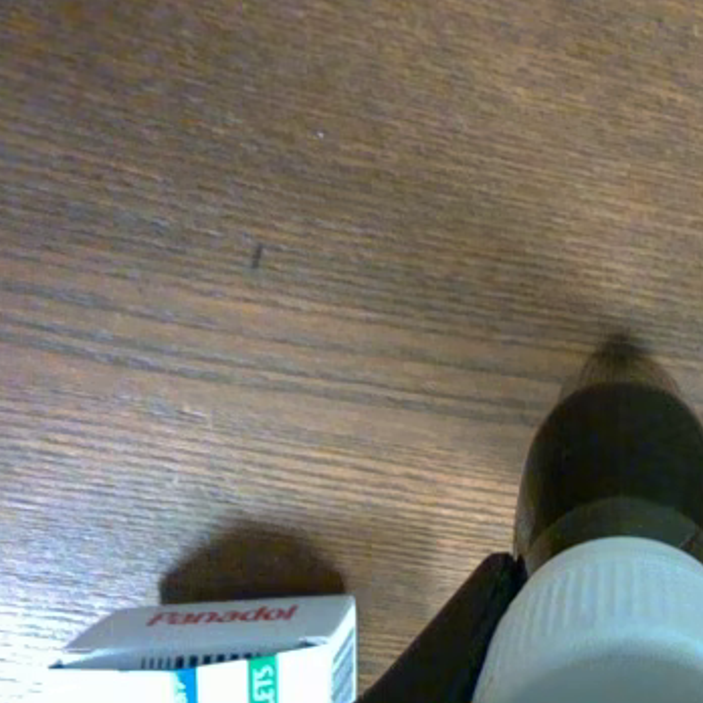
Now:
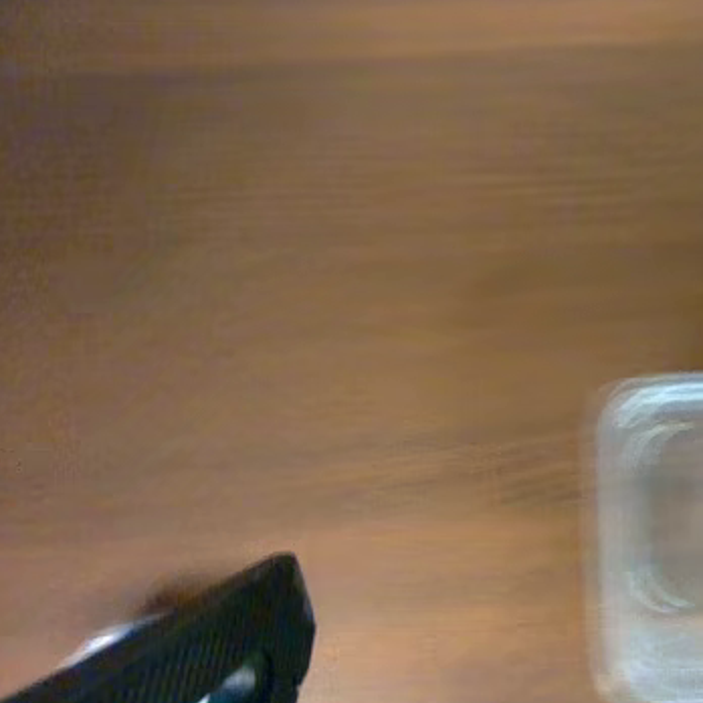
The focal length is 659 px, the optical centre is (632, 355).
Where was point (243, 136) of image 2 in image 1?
out of view
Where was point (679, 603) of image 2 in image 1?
out of view
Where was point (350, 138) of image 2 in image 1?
out of view
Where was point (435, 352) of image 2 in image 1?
out of view
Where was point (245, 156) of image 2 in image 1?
out of view
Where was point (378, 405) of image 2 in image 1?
out of view
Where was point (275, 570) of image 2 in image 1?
on the gripper
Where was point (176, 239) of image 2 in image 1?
out of view
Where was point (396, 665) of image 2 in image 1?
out of view
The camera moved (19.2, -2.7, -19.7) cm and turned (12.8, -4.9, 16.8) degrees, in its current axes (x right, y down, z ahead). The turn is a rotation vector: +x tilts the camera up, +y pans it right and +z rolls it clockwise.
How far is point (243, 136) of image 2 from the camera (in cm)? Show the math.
Same point in image 1: out of view, so can't triangulate
Depth ~ 38.8 cm
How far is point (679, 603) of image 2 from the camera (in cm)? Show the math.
Same point in image 1: out of view, so can't triangulate
Depth ~ 35.7 cm
